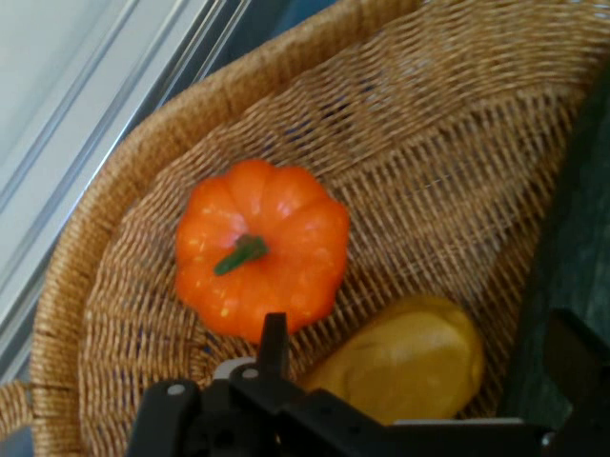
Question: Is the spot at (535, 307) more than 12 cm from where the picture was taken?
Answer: Yes

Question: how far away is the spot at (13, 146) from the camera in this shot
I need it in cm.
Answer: 35.9

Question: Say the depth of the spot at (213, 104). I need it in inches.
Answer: 9.6

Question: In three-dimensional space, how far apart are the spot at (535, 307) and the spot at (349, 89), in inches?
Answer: 5.1

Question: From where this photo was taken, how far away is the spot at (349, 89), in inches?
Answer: 10.9

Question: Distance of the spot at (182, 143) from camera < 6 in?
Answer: No

